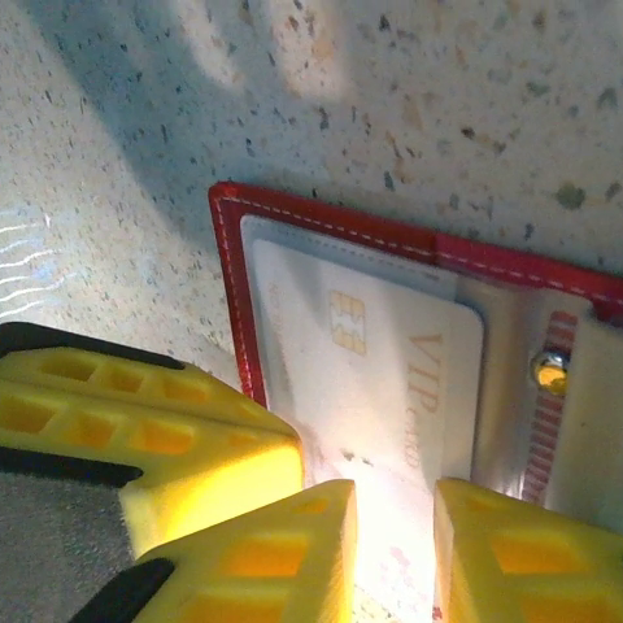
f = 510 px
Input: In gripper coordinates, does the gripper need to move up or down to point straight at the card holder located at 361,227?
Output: The gripper should go up.
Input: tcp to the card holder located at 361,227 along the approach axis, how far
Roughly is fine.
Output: 18 millimeters in the pointing direction.
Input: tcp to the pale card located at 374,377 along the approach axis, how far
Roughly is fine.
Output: 13 millimeters in the pointing direction.
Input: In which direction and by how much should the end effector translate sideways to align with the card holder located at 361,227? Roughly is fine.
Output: Close to 6 millimeters to the left.
